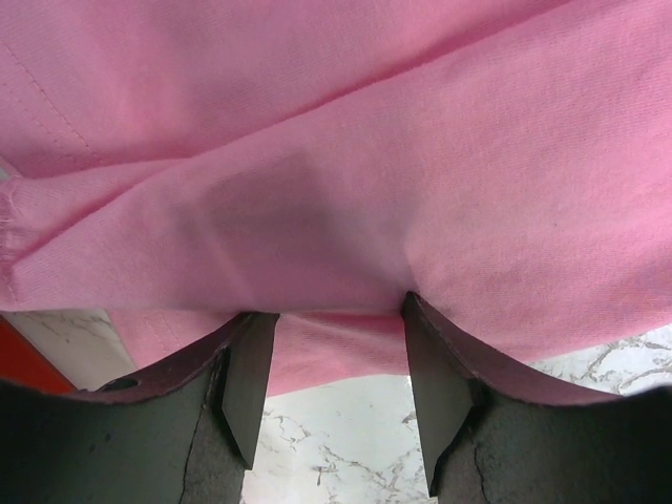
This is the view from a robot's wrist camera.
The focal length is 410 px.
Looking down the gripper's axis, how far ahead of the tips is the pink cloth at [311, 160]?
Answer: Looks like 0.4 inches.
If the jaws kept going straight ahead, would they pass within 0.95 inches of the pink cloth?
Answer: Nope
